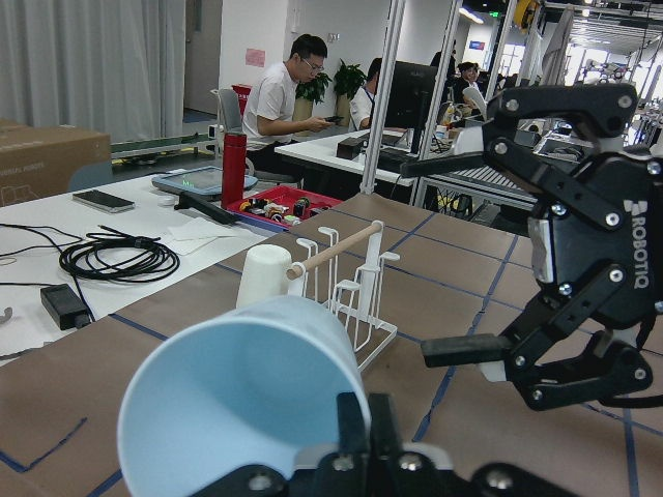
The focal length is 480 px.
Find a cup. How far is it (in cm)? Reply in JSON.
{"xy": [235, 392], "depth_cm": 20.5}
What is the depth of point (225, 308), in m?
0.78
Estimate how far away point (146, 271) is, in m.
1.00
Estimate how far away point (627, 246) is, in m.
0.21
